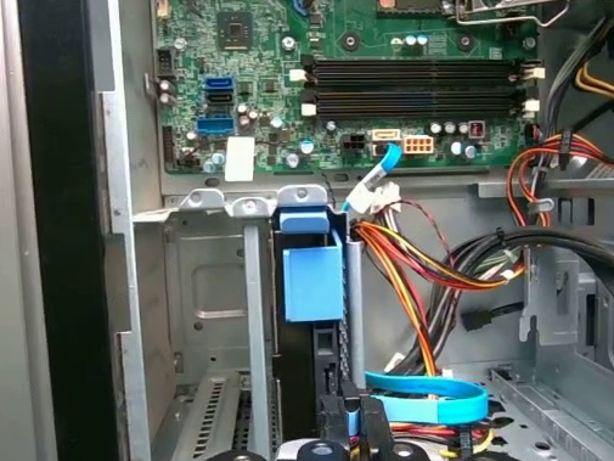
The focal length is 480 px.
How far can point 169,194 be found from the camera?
30.6 centimetres

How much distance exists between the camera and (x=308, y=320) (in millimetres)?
170

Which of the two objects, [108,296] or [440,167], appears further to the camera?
[440,167]

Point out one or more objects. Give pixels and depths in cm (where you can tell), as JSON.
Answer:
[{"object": "disk", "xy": [311, 281], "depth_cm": 16.9}, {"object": "motherboard", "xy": [333, 6], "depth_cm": 29.8}, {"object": "cables", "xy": [420, 257]}, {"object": "flat blue cable", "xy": [423, 391]}]

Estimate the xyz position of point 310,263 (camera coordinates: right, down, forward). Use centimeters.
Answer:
(0.1, 1.2, 16.9)

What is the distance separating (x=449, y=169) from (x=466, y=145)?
0.066 ft

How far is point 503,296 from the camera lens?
0.334m

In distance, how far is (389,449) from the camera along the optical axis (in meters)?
0.115

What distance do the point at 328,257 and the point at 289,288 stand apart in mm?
17

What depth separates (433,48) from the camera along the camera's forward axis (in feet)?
0.996

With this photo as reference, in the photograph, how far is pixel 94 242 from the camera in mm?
147

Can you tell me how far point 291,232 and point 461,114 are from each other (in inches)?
7.45

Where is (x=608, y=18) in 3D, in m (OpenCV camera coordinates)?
(0.191, -0.134, 0.297)

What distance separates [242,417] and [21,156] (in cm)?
21.6

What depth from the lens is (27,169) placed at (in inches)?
12.26

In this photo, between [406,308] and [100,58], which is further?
[406,308]

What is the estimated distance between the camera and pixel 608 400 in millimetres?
256

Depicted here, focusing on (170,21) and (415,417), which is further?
(170,21)
